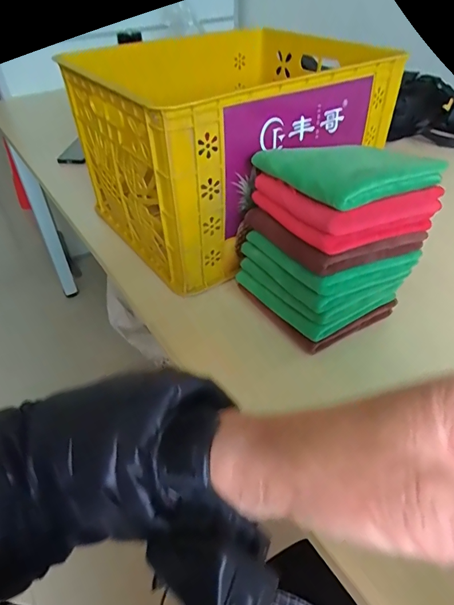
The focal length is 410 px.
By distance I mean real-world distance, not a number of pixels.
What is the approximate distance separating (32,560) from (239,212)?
509 millimetres

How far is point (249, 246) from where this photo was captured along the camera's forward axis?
24.31 inches

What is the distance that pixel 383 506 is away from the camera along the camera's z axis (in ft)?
0.412

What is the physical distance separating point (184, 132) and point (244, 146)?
0.318 feet

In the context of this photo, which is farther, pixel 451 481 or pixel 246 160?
pixel 246 160

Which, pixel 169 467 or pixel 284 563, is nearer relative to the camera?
pixel 169 467

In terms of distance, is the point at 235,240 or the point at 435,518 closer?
the point at 435,518

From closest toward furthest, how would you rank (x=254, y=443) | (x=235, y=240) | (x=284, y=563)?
1. (x=254, y=443)
2. (x=284, y=563)
3. (x=235, y=240)

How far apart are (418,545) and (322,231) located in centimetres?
36.9

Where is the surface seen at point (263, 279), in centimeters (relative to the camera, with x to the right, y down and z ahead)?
(5.4, -3.5, 60.2)

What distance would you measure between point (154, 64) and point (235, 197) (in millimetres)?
432

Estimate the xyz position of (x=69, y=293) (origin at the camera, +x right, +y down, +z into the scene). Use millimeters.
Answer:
(-906, -50, 2332)

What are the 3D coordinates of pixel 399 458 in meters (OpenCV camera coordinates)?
(0.055, 0.050, 0.130)

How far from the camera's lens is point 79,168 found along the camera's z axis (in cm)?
139.9

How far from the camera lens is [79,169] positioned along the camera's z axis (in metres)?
1.400

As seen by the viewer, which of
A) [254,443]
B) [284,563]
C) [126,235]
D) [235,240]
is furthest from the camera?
[126,235]

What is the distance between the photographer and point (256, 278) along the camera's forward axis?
613mm

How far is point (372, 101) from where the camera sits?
70.3 centimetres

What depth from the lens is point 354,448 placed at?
0.138 metres

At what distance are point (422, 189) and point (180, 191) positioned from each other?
313mm

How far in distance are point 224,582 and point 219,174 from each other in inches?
20.29

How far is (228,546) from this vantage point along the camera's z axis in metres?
0.165

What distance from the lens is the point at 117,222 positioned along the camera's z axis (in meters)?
0.882
